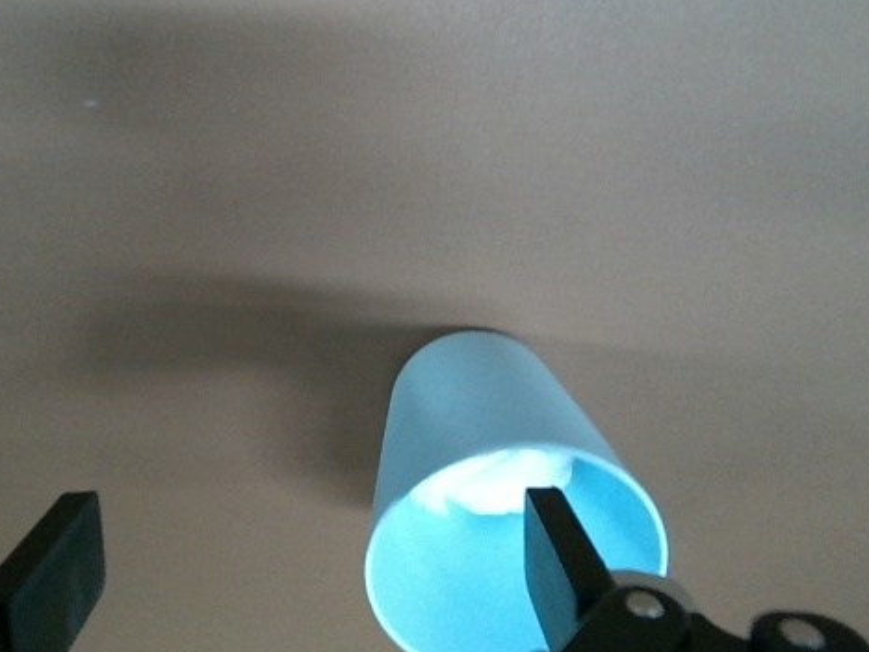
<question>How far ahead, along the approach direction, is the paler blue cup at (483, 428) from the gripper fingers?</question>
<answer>Roughly 0.5 in.</answer>
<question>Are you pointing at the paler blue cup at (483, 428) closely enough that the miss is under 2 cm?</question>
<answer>Nope</answer>
